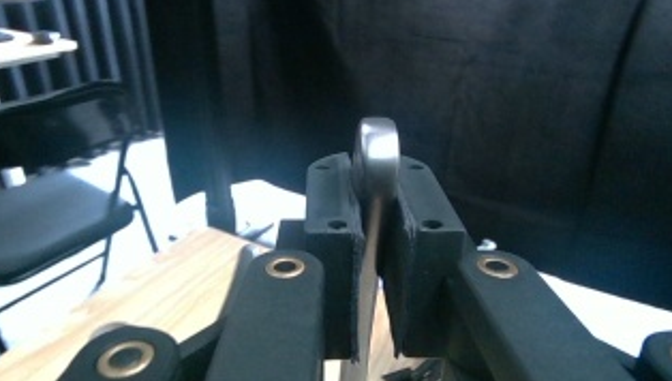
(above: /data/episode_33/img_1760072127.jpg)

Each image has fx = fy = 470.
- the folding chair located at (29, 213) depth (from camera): 112.3 centimetres
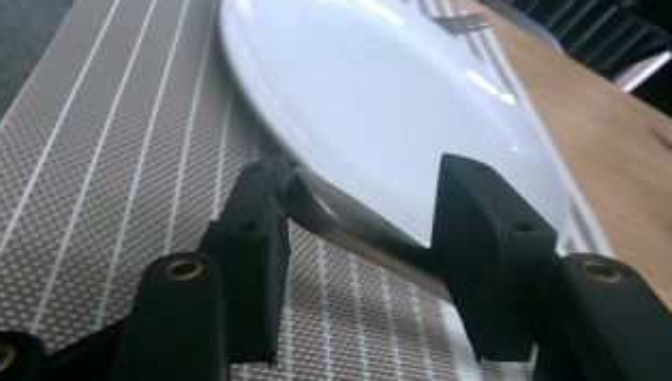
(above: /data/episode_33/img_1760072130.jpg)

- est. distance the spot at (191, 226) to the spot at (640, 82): 165.5 centimetres
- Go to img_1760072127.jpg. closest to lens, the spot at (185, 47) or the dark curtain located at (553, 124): the dark curtain located at (553, 124)
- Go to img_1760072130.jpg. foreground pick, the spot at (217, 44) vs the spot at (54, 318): the spot at (54, 318)
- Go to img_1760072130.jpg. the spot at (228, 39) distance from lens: 18.5 centimetres
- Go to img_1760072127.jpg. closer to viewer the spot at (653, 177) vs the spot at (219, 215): the spot at (653, 177)
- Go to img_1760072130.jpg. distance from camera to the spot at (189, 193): 15.1 centimetres
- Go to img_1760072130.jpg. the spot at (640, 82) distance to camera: 143.5 centimetres
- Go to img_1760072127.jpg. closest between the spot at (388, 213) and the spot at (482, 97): the spot at (388, 213)
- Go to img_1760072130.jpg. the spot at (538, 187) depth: 25.3 centimetres
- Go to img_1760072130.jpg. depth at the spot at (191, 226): 14.4 centimetres
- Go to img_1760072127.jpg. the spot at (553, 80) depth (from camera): 114.8 centimetres
